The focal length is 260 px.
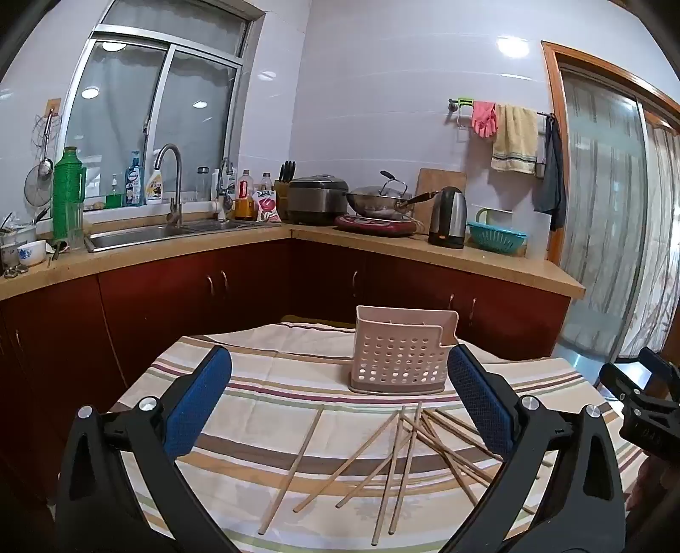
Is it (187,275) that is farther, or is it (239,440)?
(187,275)

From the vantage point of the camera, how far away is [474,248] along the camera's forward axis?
0.993 metres

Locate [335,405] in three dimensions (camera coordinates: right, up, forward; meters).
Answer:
(-0.008, -0.215, 0.396)

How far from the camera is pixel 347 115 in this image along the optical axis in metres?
1.432

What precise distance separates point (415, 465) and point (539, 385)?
372 millimetres

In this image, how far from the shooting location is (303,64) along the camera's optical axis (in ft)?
4.920

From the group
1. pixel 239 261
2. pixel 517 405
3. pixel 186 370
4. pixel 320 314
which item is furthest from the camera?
pixel 320 314

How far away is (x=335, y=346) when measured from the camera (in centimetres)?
59.8

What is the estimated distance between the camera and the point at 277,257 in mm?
1041

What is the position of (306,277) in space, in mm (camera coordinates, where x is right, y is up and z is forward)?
(-144, -9, 1090)

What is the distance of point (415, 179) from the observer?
131.3cm

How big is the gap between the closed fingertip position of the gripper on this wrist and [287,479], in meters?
0.258

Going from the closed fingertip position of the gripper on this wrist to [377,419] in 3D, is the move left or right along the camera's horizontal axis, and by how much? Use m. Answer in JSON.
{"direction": "right", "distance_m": 0.058}

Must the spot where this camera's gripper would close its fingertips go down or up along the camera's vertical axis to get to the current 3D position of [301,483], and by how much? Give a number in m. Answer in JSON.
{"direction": "down", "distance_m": 0.223}

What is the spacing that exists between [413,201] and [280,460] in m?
0.950

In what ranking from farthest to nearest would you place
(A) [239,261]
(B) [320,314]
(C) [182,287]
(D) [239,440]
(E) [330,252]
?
(B) [320,314] → (E) [330,252] → (A) [239,261] → (C) [182,287] → (D) [239,440]

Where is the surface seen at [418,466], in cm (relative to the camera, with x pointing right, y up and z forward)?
(10.6, -26.1, 27.7)

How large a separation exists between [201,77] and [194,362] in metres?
1.661

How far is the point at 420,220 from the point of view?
127.9 centimetres

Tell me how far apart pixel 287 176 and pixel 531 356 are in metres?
1.407

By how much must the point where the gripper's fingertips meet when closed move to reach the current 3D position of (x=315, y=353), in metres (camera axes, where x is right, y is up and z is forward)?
(-0.055, -0.138, 0.429)

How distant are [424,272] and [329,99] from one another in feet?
4.509

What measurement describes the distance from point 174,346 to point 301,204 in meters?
0.866

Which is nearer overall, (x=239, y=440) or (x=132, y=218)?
(x=239, y=440)

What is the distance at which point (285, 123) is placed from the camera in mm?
1597

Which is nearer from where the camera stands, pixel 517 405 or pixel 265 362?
pixel 517 405

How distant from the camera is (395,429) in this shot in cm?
34.7
